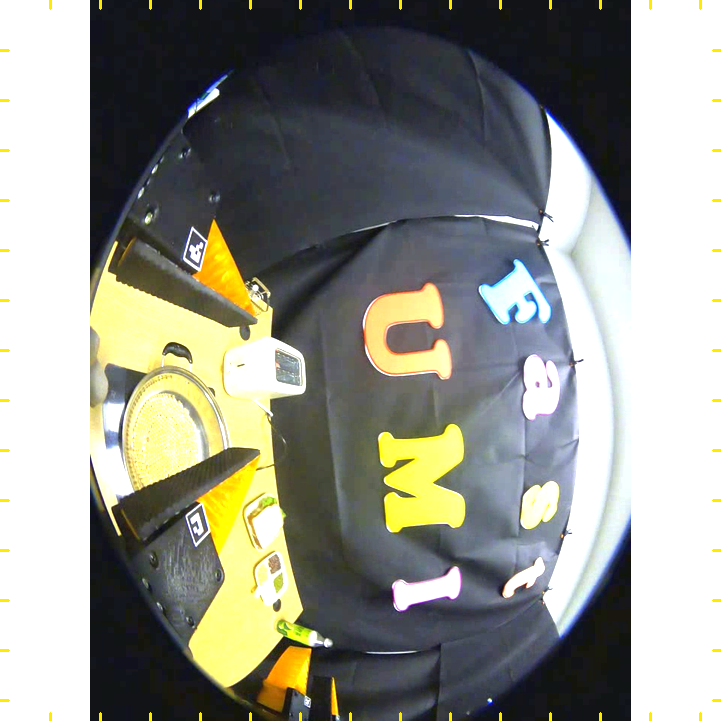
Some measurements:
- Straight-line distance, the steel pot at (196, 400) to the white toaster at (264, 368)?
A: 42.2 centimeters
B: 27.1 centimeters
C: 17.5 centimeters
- C: 17.5 centimeters
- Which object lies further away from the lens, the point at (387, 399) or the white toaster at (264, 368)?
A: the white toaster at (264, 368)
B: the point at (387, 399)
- B: the point at (387, 399)
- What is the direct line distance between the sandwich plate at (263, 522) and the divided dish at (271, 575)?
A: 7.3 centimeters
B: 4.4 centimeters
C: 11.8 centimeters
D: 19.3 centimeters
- D: 19.3 centimeters
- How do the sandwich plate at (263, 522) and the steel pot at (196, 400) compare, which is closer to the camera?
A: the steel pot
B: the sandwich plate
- A: the steel pot
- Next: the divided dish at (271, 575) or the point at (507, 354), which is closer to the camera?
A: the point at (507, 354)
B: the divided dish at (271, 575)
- B: the divided dish at (271, 575)
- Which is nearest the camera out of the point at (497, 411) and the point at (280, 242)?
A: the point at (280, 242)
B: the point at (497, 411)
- B: the point at (497, 411)
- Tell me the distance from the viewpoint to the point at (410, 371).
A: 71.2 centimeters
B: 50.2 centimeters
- A: 71.2 centimeters
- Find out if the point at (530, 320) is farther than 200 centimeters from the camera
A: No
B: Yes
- A: No
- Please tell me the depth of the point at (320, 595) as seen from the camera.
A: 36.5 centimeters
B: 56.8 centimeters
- B: 56.8 centimeters
